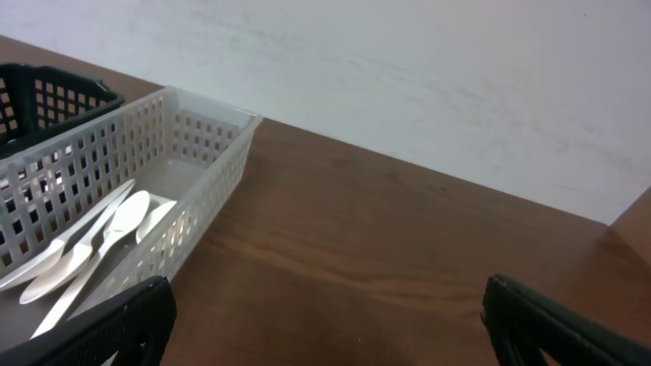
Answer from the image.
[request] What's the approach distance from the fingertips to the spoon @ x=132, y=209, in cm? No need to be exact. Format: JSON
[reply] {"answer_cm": 20}
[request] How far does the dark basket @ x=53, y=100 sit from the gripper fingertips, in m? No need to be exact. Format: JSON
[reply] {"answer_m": 0.42}
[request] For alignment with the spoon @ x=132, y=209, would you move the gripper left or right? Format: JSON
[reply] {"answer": "left"}
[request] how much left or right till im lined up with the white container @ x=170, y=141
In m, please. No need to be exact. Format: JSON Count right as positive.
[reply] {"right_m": -0.19}
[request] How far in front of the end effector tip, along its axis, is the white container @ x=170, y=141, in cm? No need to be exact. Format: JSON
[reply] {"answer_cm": 32}
